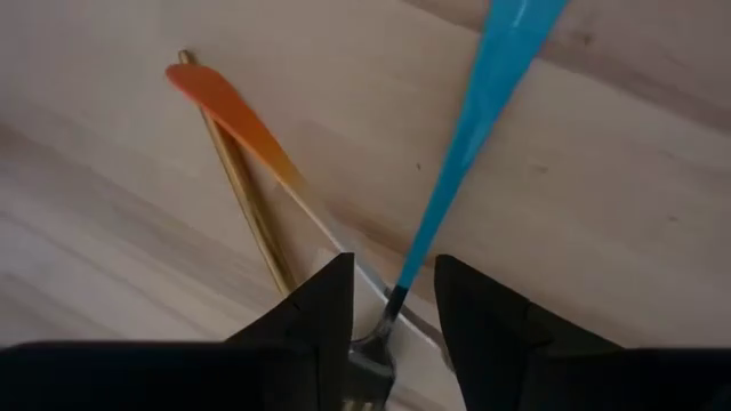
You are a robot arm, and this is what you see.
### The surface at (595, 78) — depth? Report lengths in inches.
I'd estimate 4.3 in.

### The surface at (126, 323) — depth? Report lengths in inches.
I'd estimate 7.7 in.

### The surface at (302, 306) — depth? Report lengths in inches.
I'd estimate 2.8 in.

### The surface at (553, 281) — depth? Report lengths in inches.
I'd estimate 5.1 in.

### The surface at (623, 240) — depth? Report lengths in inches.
I'd estimate 4.7 in.

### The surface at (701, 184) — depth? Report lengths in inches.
I'd estimate 4.3 in.

